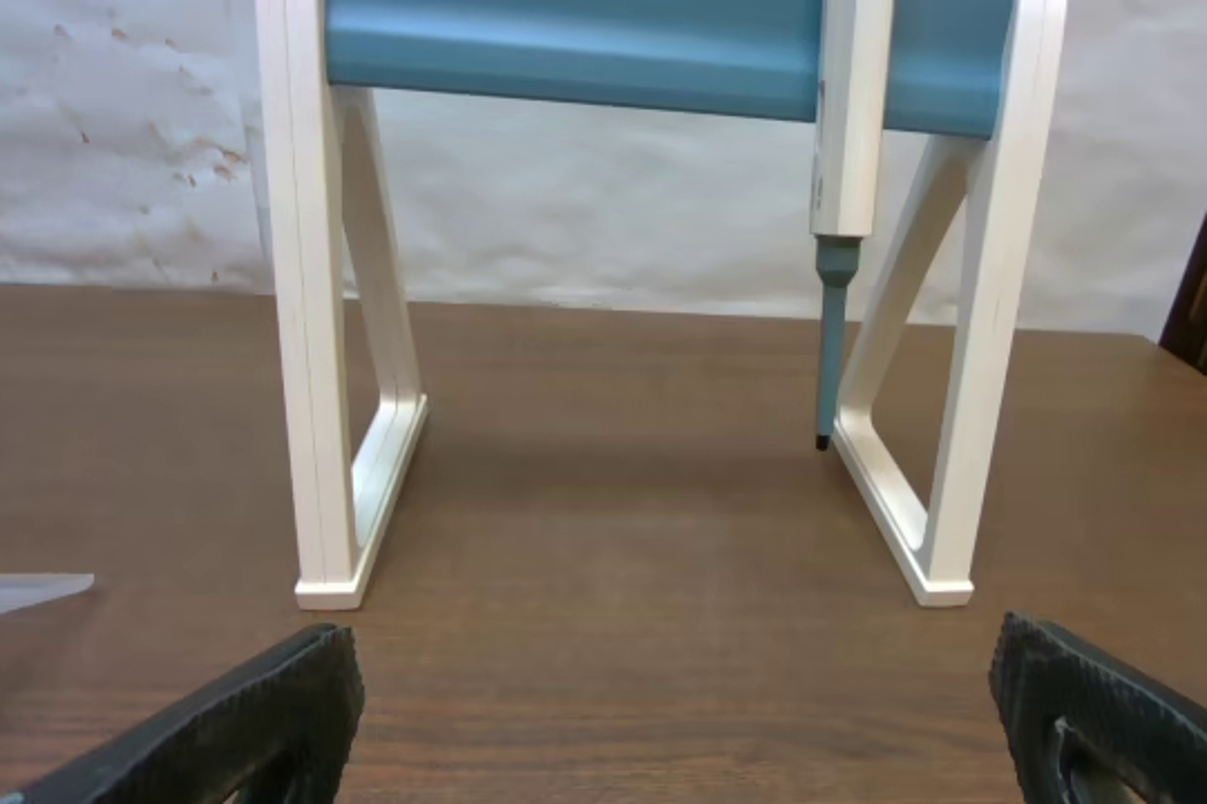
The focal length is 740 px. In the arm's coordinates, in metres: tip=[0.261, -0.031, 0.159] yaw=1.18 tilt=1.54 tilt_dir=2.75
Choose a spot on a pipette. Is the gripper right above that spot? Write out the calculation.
Pipette: at (848, 135)
Going straight down, the gripper lands: below the image
Offset right in the image ≈ 0.053 m
Offset up in the image ≈ 0.208 m
Image right, in the arm's axes = (cos(yaw), sin(yaw)) = (cos(1.18), sin(1.18)) = (0.381, 0.925)
Image up, in the arm's axes = (-sin(yaw), cos(yaw)) = (-0.925, 0.381)
Move = offset right × image right + offset up × image up = 0.053 × (0.381, 0.925) + 0.208 × (-0.925, 0.381) = (-0.172, 0.128) m
New position = tip + move = (0.261, -0.031) + (-0.172, 0.128) = (0.089, 0.097) m
Length of the move = √((-0.172)² + 0.128²) = 0.214 m
Lined up (within 0.02 m)? 0.214 ≥ 0.02, so no
